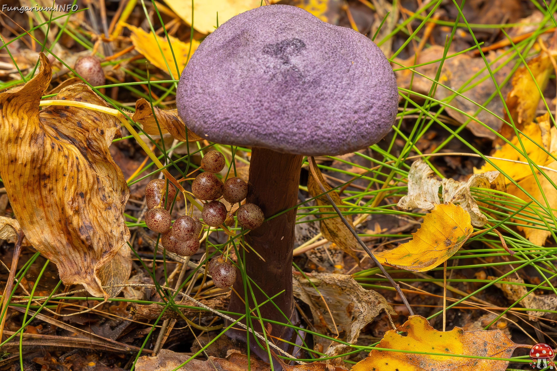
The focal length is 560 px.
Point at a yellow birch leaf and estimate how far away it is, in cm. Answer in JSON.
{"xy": [431, 240], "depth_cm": 14.9}
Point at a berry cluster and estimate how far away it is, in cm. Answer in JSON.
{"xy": [225, 191], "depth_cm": 13.4}
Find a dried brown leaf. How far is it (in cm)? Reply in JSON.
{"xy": [339, 305], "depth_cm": 16.8}
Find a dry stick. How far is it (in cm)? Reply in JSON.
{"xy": [356, 236], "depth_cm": 14.7}
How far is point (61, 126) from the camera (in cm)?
13.5
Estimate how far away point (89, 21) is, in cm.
24.6
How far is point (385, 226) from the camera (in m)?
0.206
